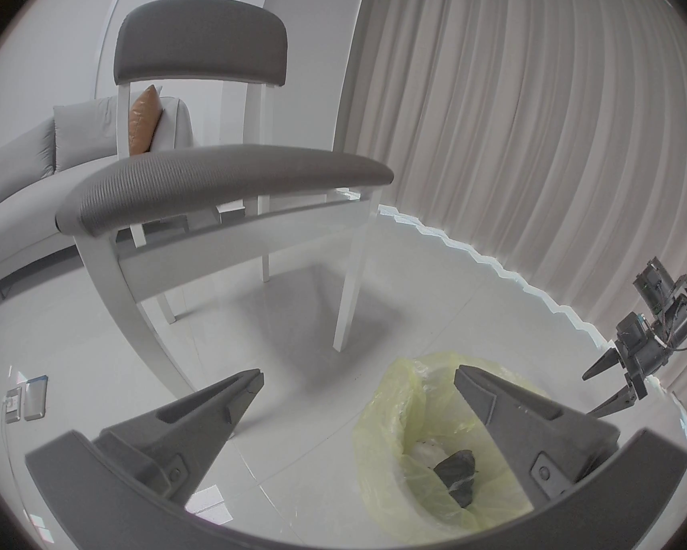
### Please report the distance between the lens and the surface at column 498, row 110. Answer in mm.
approximately 811 millimeters

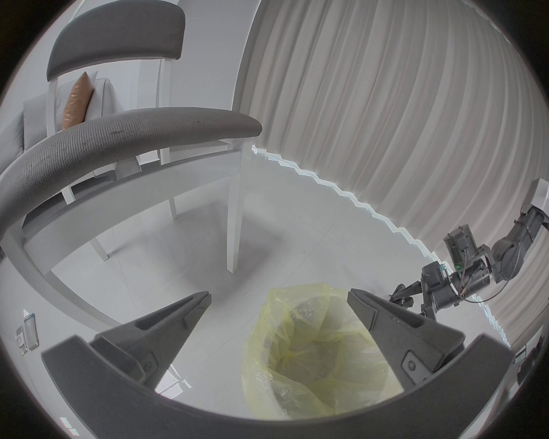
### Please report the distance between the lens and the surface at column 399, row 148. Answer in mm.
approximately 846 millimeters

